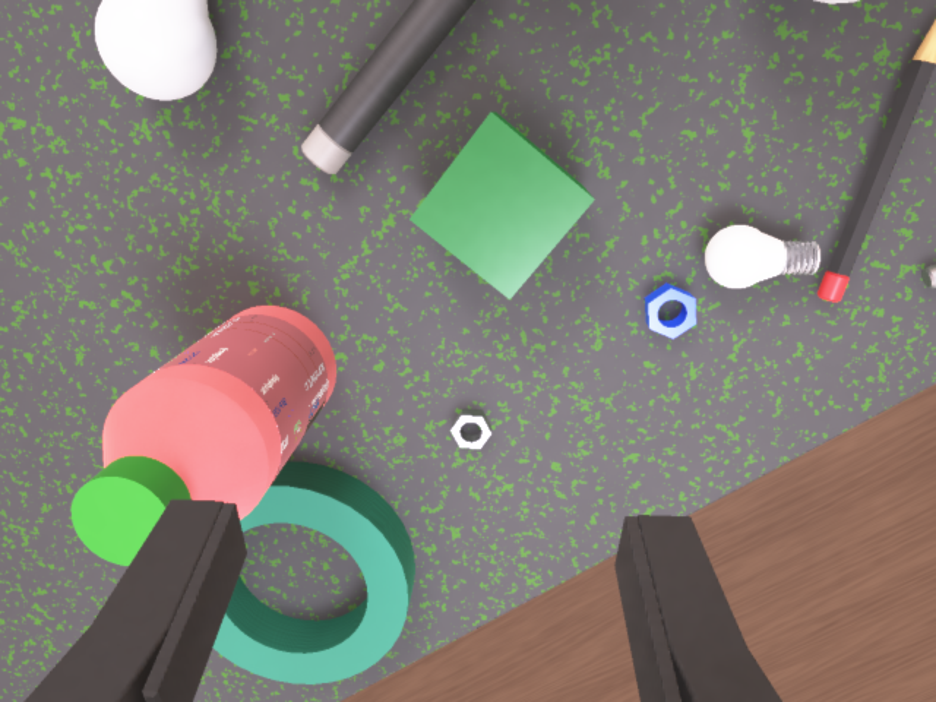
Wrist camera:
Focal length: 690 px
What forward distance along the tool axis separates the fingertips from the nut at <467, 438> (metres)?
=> Roughly 0.167 m ahead of the tips.
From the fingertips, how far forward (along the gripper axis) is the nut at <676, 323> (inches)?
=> Around 6.9 in to go.
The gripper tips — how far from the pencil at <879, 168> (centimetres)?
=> Roughly 24.6 cm.
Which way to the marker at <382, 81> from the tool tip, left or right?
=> Confirmed: left.
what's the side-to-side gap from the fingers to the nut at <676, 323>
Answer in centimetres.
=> That's 9.2 cm to the right.
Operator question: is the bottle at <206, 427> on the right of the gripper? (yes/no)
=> No.
